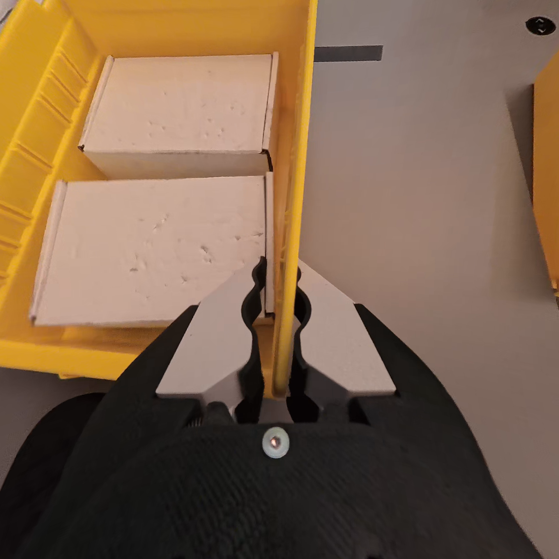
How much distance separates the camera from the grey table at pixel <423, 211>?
The depth is 0.218 m.
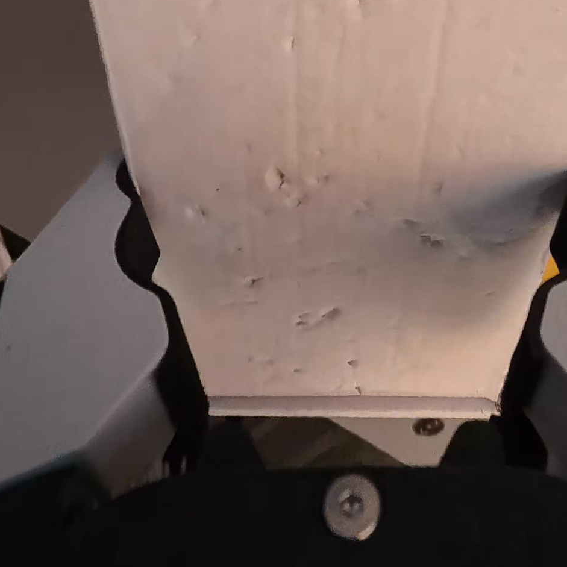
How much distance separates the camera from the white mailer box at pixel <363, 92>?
The depth is 0.093 m.
